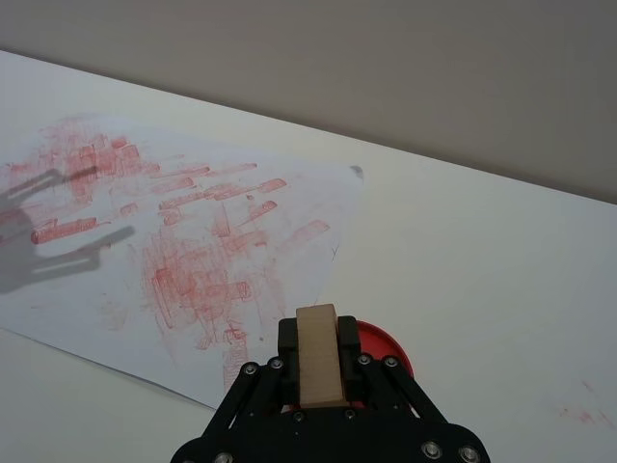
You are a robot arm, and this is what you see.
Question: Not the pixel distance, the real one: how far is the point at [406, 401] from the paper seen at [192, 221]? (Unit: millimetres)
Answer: 196mm

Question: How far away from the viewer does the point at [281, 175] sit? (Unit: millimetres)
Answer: 303mm

